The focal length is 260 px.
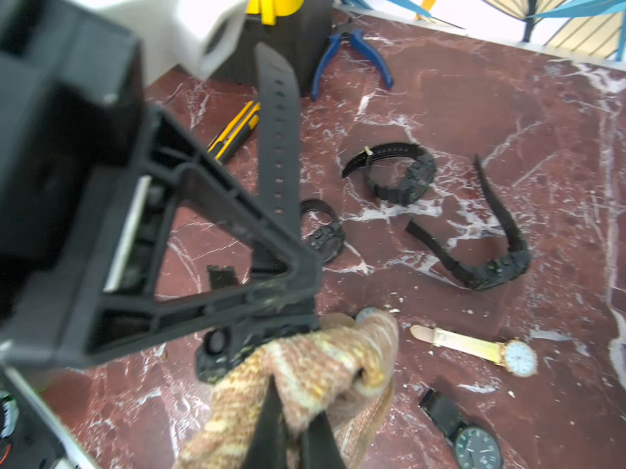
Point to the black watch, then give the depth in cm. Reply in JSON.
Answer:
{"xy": [216, 350], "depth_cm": 9.9}

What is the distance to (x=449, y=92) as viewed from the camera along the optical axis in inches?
15.25

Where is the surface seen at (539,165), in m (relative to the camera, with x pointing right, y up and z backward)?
(0.271, 0.078, -0.344)

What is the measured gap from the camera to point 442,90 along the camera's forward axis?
391 millimetres

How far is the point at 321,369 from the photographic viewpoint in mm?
69

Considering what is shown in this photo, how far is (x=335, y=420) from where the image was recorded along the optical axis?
7.1cm

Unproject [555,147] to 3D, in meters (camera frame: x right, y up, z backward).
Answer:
(0.294, 0.100, -0.348)

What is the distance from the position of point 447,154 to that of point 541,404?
26.5 cm

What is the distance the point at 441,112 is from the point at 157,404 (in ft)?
1.65

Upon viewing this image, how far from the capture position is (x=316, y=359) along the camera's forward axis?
71mm

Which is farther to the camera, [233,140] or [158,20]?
[233,140]

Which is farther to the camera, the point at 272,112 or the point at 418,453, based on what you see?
the point at 418,453

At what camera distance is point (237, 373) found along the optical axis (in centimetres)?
8.1

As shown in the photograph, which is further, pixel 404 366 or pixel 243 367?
pixel 404 366

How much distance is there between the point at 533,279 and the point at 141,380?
1.511 feet

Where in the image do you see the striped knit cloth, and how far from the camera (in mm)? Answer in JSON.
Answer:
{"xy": [312, 365], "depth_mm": 70}

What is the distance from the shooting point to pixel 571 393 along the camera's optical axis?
10.75 inches

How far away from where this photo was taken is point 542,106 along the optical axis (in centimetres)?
36.7

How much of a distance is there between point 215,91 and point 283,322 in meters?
0.45
